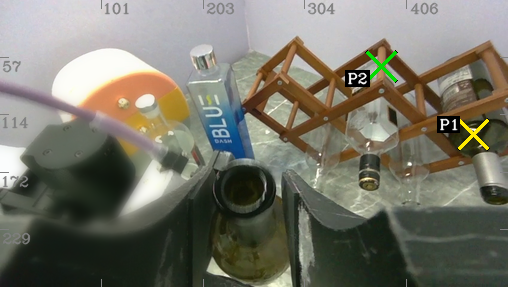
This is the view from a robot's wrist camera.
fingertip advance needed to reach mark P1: 17.4cm
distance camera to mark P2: 41.0cm
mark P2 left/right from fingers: Right by 19.9cm
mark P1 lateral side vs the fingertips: Right
